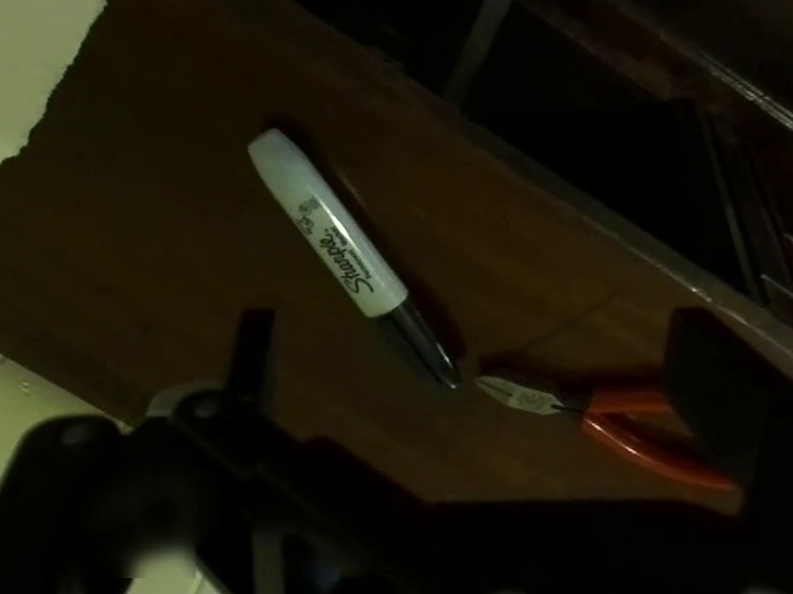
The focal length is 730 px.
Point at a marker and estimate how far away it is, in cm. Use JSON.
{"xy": [299, 187], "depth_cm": 27.0}
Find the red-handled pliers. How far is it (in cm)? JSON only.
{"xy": [527, 392], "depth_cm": 30.6}
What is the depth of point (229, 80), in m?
0.267
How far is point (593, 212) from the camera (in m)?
0.262
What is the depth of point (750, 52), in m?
0.454
